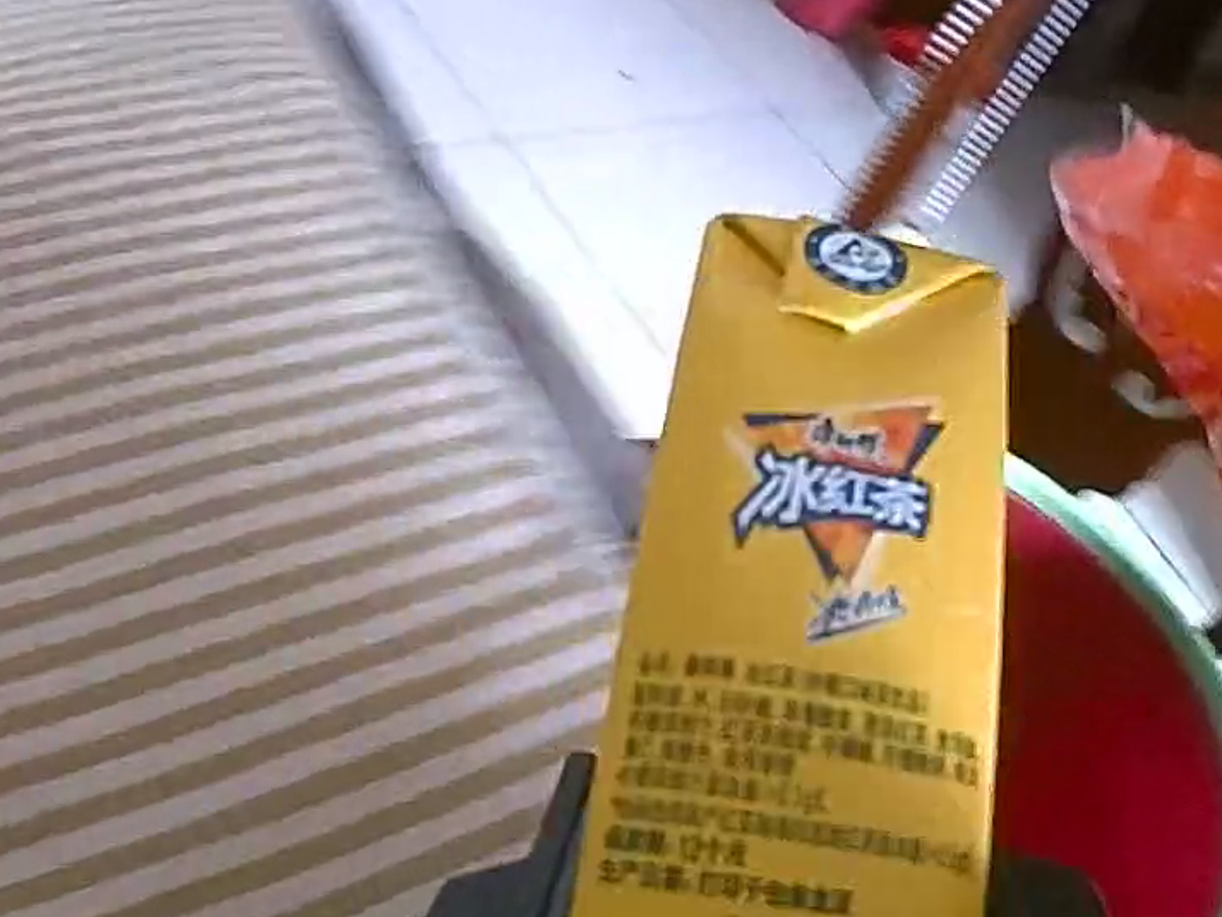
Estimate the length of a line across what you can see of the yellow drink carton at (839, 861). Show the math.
Actual size ≈ 3.6 cm
Endpoints: (580, 834), (989, 878)
Apparent size = √((989 - 580)² + (878 - 834)²) = 411 px
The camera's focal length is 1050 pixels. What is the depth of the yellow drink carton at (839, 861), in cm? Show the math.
Depth = focal length · actual size / apparent size = 1050 · 3.6 / 411 = 9.2 cm
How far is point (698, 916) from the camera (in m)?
0.08
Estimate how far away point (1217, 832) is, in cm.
36.5
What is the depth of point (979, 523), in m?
0.10
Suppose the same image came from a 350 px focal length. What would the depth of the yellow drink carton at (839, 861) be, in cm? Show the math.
Depth = focal length · actual size / apparent size = 350 · 3.6 / 411 = 3.1 cm
